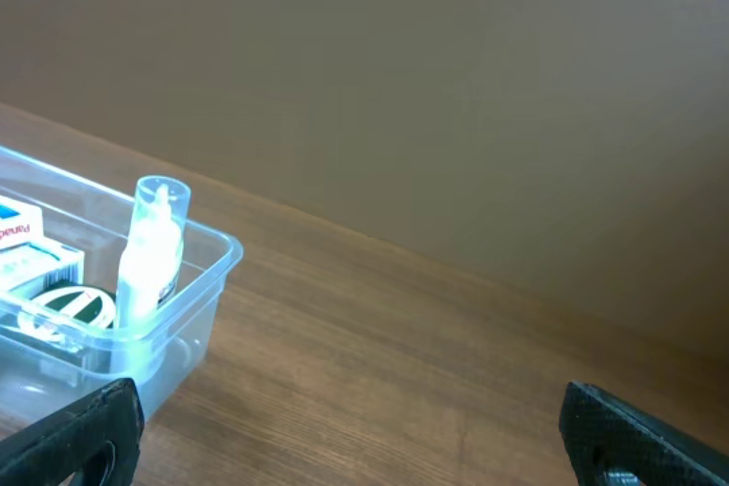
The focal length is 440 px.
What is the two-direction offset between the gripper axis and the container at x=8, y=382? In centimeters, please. left 22.4 cm, down 12.3 cm
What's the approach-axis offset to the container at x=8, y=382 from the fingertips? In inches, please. 5.4 in
